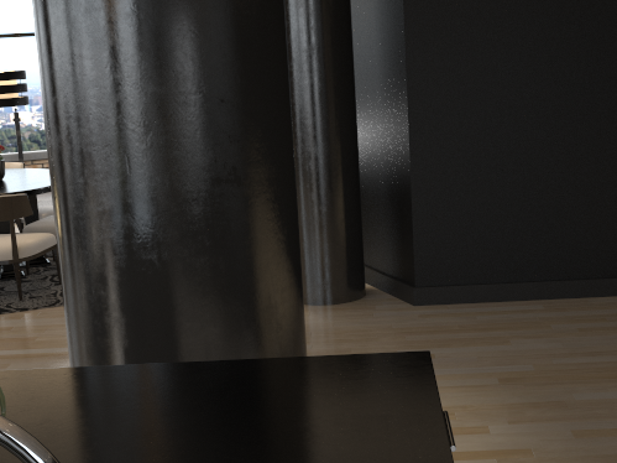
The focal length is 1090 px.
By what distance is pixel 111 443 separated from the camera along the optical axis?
1.91 metres

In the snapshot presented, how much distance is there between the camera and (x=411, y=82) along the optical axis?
702cm

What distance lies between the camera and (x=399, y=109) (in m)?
7.16

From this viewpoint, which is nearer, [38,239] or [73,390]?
[73,390]

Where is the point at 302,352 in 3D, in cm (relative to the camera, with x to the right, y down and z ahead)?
(-2, 42, 381)

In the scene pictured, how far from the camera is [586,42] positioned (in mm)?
6922

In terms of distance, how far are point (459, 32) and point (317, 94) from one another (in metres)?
1.00

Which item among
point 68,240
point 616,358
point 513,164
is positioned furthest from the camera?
point 513,164

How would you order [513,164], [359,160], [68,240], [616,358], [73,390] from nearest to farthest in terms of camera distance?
[73,390], [68,240], [616,358], [513,164], [359,160]

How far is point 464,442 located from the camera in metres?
4.73

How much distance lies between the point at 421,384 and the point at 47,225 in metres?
7.23

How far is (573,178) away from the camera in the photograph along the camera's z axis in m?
7.07

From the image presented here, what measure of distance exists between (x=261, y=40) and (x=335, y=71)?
12.3 feet

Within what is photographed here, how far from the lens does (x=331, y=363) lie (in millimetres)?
2311

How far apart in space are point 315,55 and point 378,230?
4.47ft

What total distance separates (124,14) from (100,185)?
0.51 m

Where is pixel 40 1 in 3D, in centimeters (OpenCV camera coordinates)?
(-79, -68, 327)

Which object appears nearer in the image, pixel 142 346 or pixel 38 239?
pixel 142 346

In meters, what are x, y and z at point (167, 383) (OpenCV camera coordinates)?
(-0.29, 0.31, 2.24)

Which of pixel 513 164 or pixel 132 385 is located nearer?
pixel 132 385

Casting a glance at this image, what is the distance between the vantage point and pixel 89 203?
331cm

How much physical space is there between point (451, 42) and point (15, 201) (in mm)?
3344

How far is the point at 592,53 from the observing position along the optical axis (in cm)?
693
